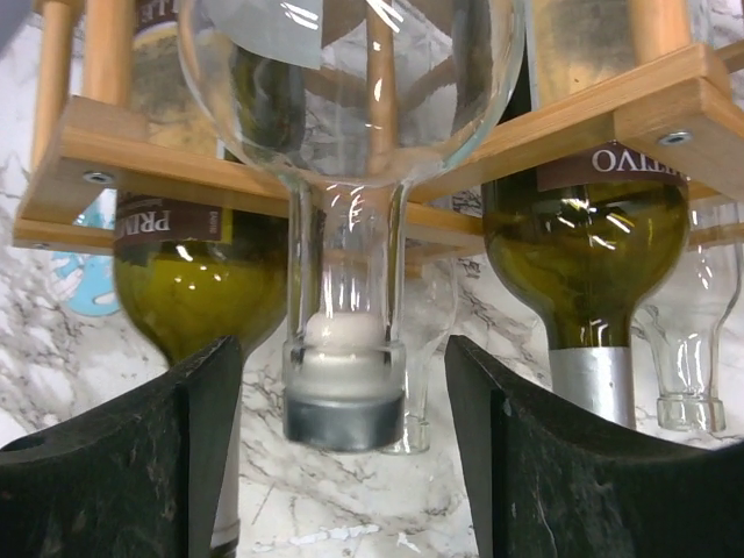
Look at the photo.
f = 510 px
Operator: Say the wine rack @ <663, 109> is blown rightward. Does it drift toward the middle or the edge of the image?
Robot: the edge
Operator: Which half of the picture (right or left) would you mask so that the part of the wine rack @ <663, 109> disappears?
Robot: right
